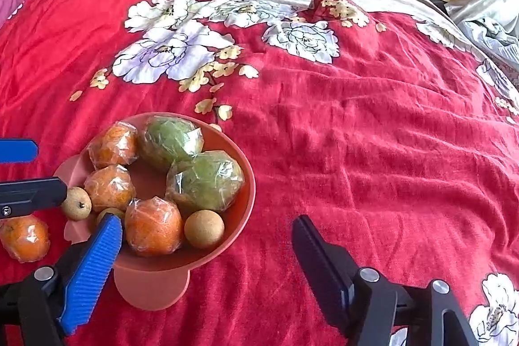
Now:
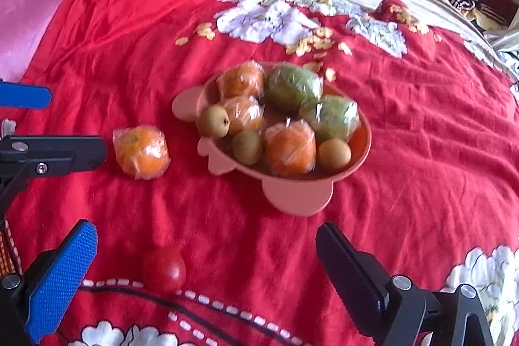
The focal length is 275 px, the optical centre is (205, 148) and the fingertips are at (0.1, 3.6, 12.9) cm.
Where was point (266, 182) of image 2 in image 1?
[117, 272]
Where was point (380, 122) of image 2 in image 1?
[283, 166]
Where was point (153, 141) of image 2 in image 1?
[25, 229]
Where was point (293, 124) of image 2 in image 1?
[143, 204]
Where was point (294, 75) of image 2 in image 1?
[160, 133]
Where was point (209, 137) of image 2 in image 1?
[73, 220]
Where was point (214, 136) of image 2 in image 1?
[75, 219]
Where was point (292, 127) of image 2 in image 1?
[141, 208]
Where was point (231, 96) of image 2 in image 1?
[101, 167]
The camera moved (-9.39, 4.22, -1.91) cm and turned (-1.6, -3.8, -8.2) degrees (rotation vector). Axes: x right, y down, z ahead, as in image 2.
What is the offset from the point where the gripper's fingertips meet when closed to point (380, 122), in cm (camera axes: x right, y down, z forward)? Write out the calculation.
Match in image 1: (283, 166)
Lens distortion: too large to triangulate
Depth ≈ 22.1 cm
Right of the camera ≈ 16.5 cm
Down from the camera ≈ -2.4 cm
Offset = (right, down, depth) − fingertips = (16.5, -2.4, 22.1) − (0.1, 3.6, 12.9) = (16.4, -6.0, 9.2) cm
If I closed now, would that point be between the fingertips? no
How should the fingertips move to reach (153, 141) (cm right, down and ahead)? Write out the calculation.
Match in image 1: (25, 229)
Lens distortion: too large to triangulate
Depth ≈ 19.8 cm
Right of the camera = (x − centre x) × depth / focal length = (153 − 205) × 19.8 / 275 = -3.7 cm
Down from the camera = (y − centre y) × depth / focal length = (141 − 148) × 19.8 / 275 = -0.5 cm
Offset = (right, down, depth) − fingertips = (-3.7, -0.5, 19.8) − (0.1, 3.6, 12.9) = (-3.8, -4.1, 6.9) cm
If I closed now, would that point be between the fingertips? no
